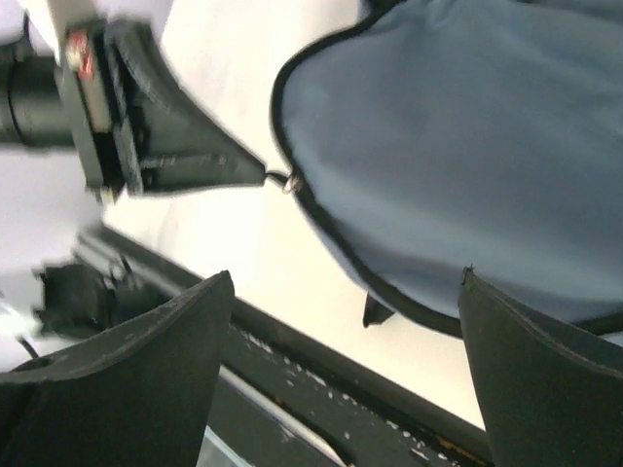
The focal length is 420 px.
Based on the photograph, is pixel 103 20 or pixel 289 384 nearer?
pixel 103 20

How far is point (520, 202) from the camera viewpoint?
23.7 cm

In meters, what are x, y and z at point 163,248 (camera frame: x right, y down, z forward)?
(-0.217, 0.022, 0.640)

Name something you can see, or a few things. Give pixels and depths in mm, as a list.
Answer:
- blue fabric [536,146]: 246 mm

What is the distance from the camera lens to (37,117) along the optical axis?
0.809 feet

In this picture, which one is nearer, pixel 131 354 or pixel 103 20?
pixel 131 354

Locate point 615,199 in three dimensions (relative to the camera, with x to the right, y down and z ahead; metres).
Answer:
(0.165, -0.018, 0.212)

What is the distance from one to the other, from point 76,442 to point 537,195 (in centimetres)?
24.5

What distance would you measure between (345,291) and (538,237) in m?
0.216

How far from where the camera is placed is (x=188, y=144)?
27.3cm

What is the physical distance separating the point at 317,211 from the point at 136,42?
0.145 meters

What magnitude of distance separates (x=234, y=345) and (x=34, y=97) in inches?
13.14

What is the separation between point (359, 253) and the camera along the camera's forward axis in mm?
272

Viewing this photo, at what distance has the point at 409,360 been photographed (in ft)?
1.163

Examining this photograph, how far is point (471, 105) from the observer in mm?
271

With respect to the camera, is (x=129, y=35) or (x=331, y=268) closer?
(x=129, y=35)

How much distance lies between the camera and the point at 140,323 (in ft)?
0.334

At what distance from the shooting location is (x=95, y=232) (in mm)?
804
